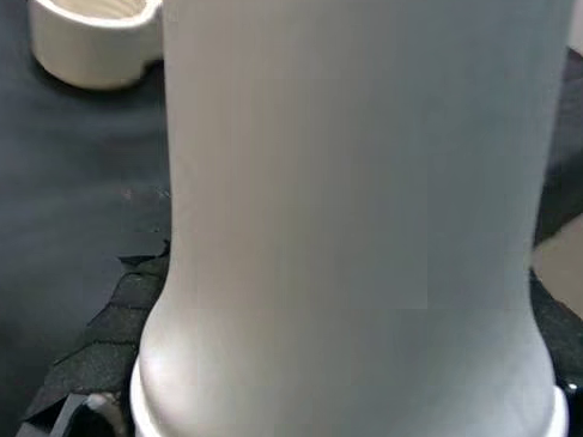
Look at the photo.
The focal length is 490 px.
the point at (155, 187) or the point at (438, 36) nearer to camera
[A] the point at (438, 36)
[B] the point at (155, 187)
[A]
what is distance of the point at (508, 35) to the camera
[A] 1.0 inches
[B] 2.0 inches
[B]
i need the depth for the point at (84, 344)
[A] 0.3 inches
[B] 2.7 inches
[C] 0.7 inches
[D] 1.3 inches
[B]
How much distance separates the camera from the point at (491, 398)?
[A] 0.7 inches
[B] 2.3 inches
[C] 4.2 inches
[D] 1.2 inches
[B]
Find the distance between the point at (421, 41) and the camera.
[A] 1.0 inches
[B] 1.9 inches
[B]
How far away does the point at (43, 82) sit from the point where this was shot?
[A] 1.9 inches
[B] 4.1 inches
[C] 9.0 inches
[C]
